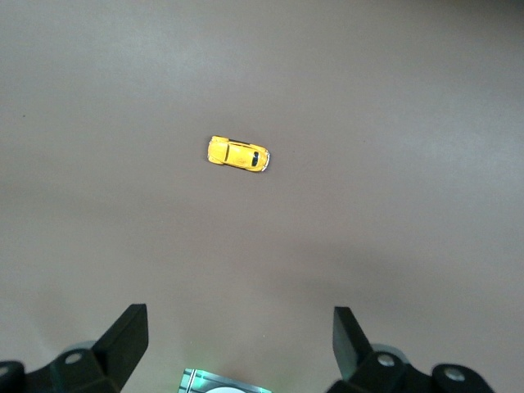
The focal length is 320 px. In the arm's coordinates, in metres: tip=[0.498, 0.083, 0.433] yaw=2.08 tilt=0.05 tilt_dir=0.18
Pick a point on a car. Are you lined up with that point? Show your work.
Car: pixel (237, 155)
Going straight down, the gripper lands at: (260, 190)
Gap right in the image ≈ -0.036 m
Gap up in the image ≈ 0.068 m
Image right, in the arm's axes = (cos(yaw), sin(yaw)) = (cos(2.08), sin(2.08)) = (-0.487, 0.873)
Image up, in the arm's axes = (-sin(yaw), cos(yaw)) = (-0.873, -0.487)
Move = gap right × image right + gap up × image up = -0.036 × (-0.487, 0.873) + 0.068 × (-0.873, -0.487) = (-0.042, -0.065) m
Goal = tip + move = (0.498, 0.083) + (-0.042, -0.065) = (0.456, 0.018) m
Distance to move = √((-0.042)² + (-0.065)²) = 0.077 m
Lined up (within 0.02 m)? 0.077 ≥ 0.02, so no
